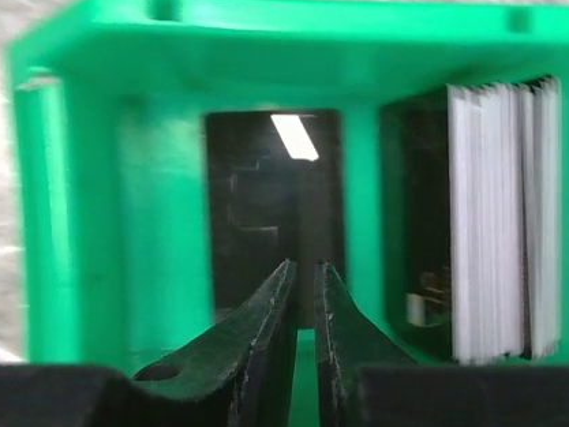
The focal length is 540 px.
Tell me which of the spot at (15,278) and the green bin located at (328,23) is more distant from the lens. the spot at (15,278)
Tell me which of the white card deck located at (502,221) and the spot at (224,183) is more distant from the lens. the spot at (224,183)
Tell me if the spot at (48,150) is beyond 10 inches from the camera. no
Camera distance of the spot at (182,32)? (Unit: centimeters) approximately 13.0 centimeters
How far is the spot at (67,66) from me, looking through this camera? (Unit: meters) approximately 0.159 meters
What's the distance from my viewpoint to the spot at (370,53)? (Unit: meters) approximately 0.145 meters
